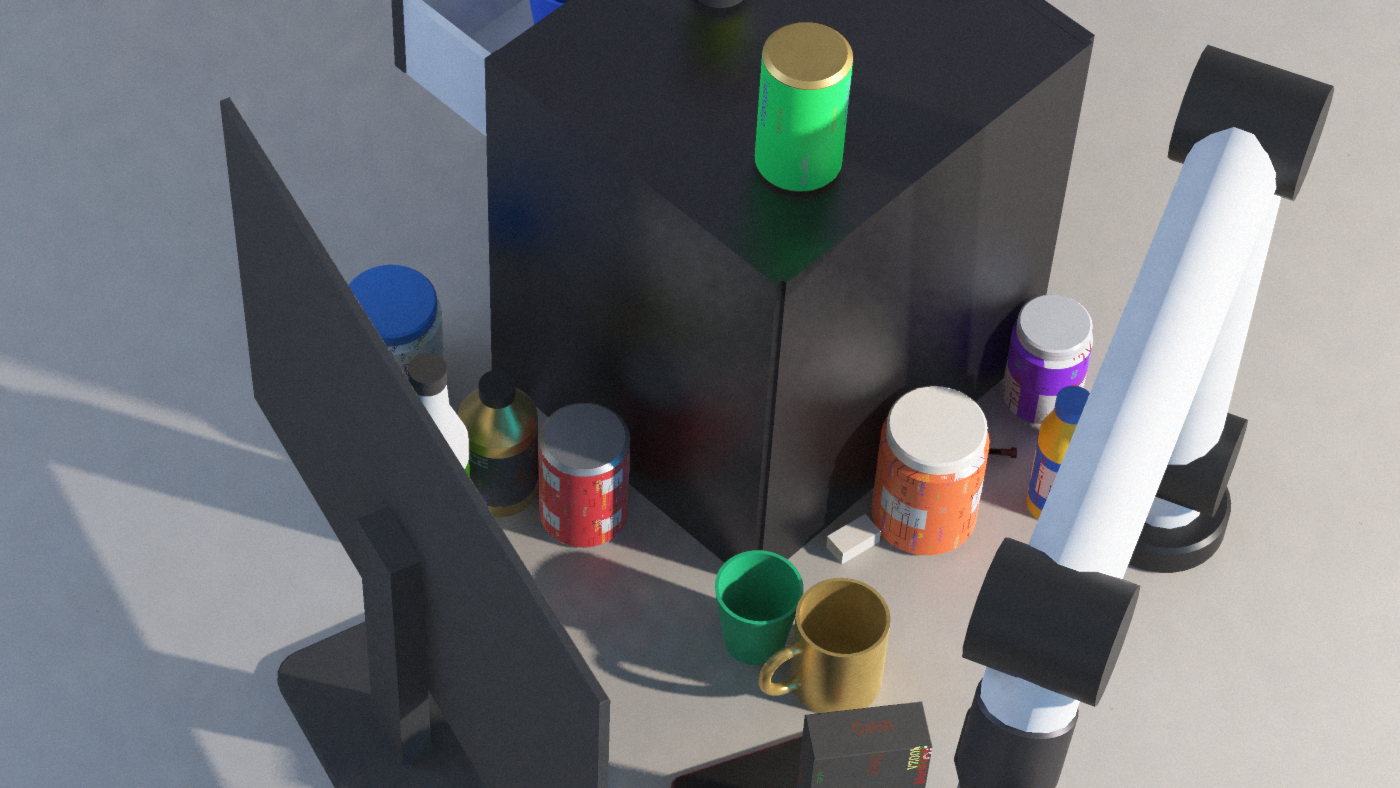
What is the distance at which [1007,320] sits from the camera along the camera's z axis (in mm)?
2868

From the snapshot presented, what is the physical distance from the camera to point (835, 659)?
2664mm

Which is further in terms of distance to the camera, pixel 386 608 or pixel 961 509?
pixel 961 509

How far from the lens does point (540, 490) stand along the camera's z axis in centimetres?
279.8

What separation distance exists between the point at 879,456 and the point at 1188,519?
0.264 meters

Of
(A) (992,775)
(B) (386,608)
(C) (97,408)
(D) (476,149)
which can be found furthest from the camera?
(D) (476,149)

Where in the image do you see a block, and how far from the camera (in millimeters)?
[853,539], 2817 millimeters

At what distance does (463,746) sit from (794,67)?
0.577 m

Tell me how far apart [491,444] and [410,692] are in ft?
0.821

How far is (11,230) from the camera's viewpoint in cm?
300.4

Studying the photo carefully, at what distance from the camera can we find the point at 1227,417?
9.030 feet

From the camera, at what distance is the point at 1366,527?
2862mm

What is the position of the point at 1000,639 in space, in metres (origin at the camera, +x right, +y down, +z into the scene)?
(0.196, 0.160, 2.217)

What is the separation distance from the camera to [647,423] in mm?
2772

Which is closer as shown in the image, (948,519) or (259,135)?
(948,519)

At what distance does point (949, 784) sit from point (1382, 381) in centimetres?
57.2

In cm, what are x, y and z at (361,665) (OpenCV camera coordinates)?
(-27.2, 21.8, 273.3)

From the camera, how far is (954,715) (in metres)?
2.736
